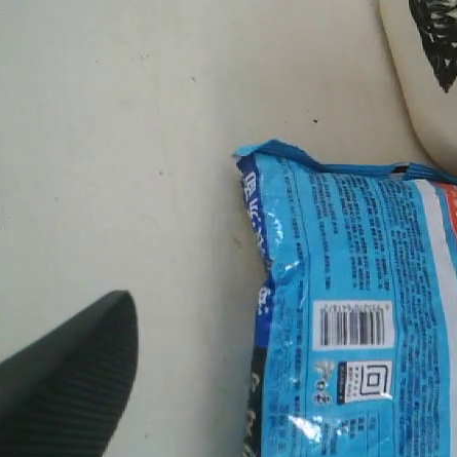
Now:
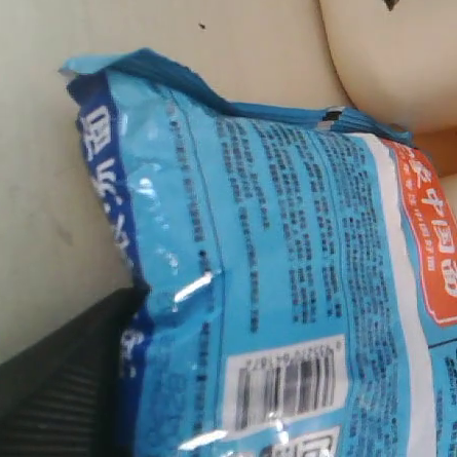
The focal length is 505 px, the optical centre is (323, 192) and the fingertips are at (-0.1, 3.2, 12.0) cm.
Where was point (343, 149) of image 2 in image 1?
[395, 188]
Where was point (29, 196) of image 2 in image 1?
[219, 221]
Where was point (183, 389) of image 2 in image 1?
[291, 316]
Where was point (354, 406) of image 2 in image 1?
[402, 350]
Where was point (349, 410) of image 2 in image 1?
[398, 352]
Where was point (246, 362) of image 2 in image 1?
[324, 305]
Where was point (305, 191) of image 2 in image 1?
[363, 213]
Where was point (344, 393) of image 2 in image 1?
[392, 339]
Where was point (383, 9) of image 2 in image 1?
[442, 92]
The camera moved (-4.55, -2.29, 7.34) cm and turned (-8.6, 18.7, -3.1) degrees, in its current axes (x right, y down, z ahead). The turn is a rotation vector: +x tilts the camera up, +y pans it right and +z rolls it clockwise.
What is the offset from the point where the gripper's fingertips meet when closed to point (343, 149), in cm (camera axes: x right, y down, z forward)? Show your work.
Match in image 1: (395, 188)
Lens distortion: small
With the camera's turn undone = (395, 188) rotated by (8.6, -18.7, 3.1) degrees = (230, 110)
Disparity in x = 230 - 343 = -113 px
Pixels from centre = 230 - 323 = -93 px
Depth = (focal length · move right - pixels from centre · move ahead) / disparity = (505 · (-4.55) - (-93) · 7.34) / (-113) = (-2297.75 - (-682.62)) / (-113) = -1615.13 / (-113) = 14.3 cm
Right of the camera = (x - centre x) · depth / focal length = (343 - 323) · 14.3 / 505 = 0.6 cm
Down from the camera = (y - centre y) · depth / focal length = (149 - 192) · 14.3 / 505 = -1.2 cm
Offset = (right, down, depth) - fingertips = (0.6, -1.2, 14.3) - (-0.1, 3.2, 12.0) = (0.7, -4.4, 2.3) cm
Would the fingertips close on that exact spot? no
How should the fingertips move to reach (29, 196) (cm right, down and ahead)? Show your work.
Match in image 1: (219, 221)
Lens distortion: small
With the camera's turn undone = (219, 221) rotated by (8.6, -18.7, 3.1) degrees = (27, 132)
Disparity in y = 132 - 196 = -64 px
Pixels from centre = 132 - 192 = -60 px
Depth = (focal length · move down - pixels from centre · move ahead) / disparity = (505 · (-2.29) - (-60) · 7.34) / (-64) = (-1156.45 - (-440.4)) / (-64) = -716.05 / (-64) = 11.2 cm
Right of the camera = (x - centre x) · depth / focal length = (29 - 323) · 11.2 / 505 = -6.5 cm
Down from the camera = (y - centre y) · depth / focal length = (196 - 192) · 11.2 / 505 = 0.1 cm
Offset = (right, down, depth) - fingertips = (-6.5, 0.1, 11.2) - (-0.1, 3.2, 12.0) = (-6.4, -3.1, -0.8) cm
Would the fingertips close on that exact spot? no
